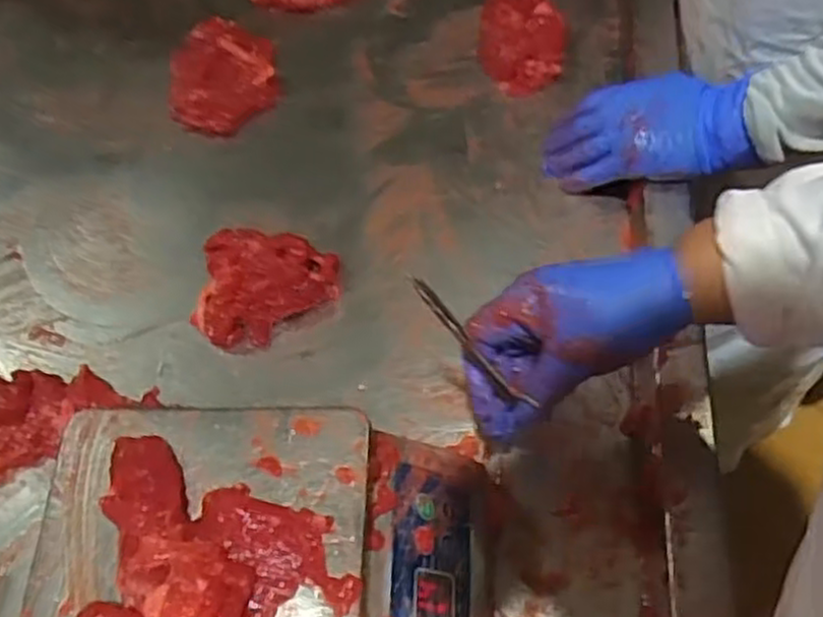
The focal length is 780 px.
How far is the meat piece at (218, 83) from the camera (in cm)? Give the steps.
Edge pixels: (221, 17), (221, 136)
Physical size ≈ 11.2 cm
Size in pixels = 136 - 17 = 119 px
Distance from the camera = focal length · physical size / size in pixels = 780 · 11.2 / 119 = 73.4 cm
